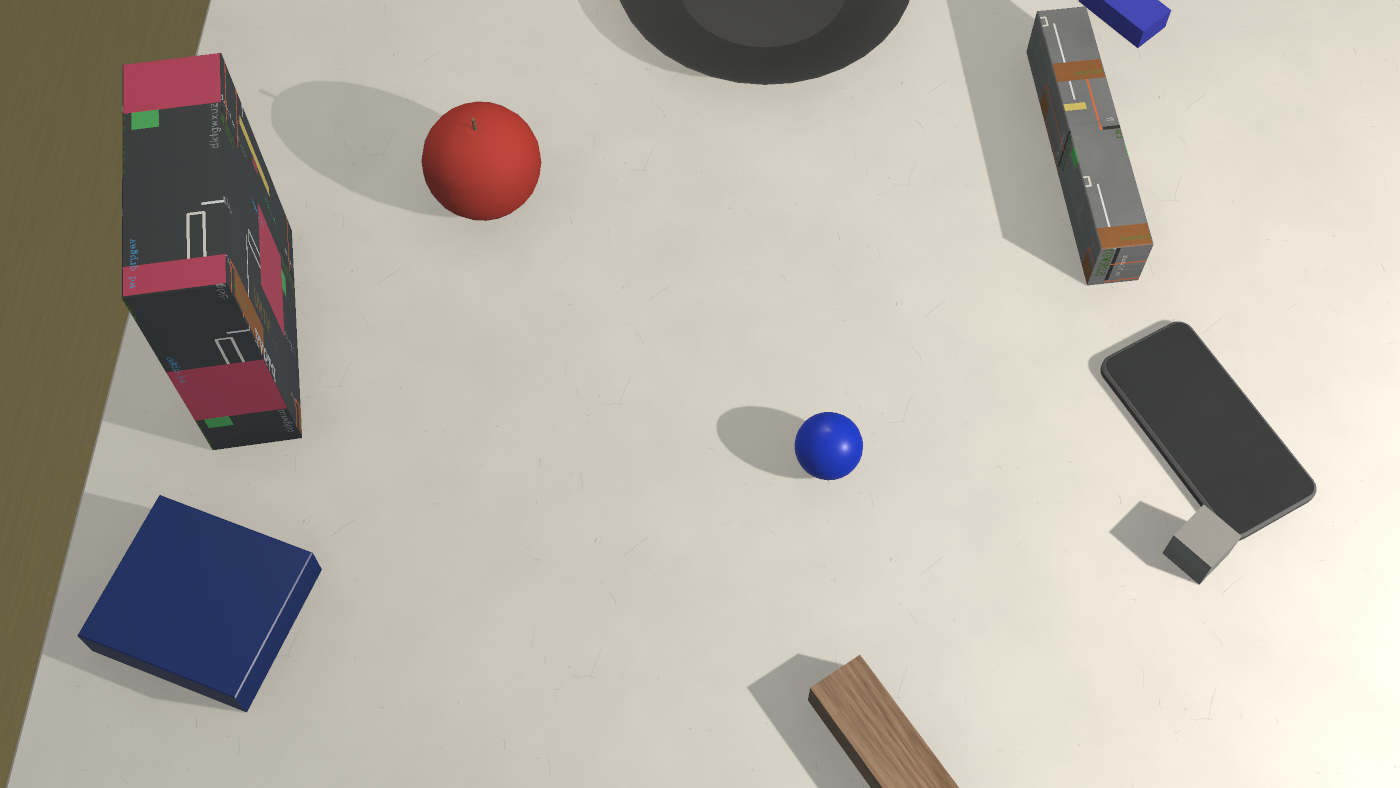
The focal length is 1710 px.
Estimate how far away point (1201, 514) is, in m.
1.038
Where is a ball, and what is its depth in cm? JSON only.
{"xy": [828, 446], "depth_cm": 104.7}
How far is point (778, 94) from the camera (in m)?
1.220
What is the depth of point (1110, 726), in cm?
100.8
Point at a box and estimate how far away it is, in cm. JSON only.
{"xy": [201, 602], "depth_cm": 101.5}
